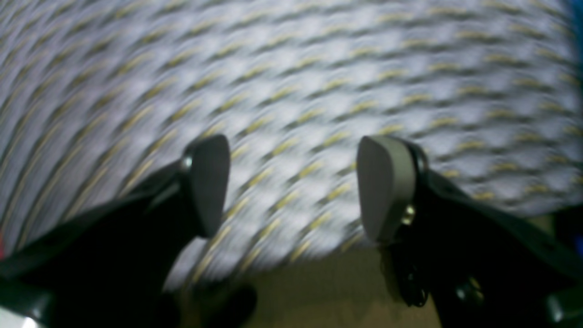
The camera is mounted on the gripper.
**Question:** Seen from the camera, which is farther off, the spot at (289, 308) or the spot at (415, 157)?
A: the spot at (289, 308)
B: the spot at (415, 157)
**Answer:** A

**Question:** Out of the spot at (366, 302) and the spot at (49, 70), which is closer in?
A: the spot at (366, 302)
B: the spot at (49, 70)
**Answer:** B

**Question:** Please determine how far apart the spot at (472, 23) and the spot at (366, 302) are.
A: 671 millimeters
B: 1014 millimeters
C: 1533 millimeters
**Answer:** B

